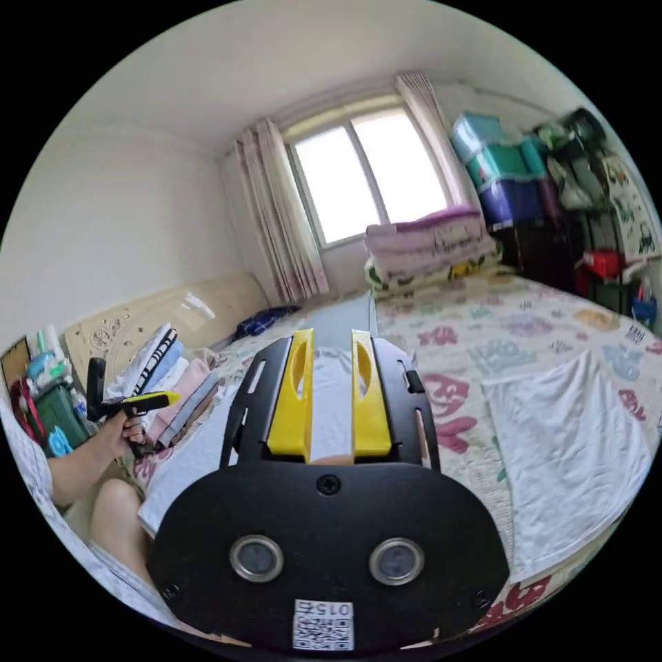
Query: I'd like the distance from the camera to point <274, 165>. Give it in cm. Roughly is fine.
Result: Estimated at 158 cm.
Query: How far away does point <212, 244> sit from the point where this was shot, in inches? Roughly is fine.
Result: It's 72 in away.
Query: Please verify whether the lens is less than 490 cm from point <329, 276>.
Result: yes
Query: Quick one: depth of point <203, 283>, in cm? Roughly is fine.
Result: Roughly 170 cm.
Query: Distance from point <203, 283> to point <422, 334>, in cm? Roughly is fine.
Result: About 199 cm, straight-line.
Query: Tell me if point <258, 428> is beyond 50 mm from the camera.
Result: yes
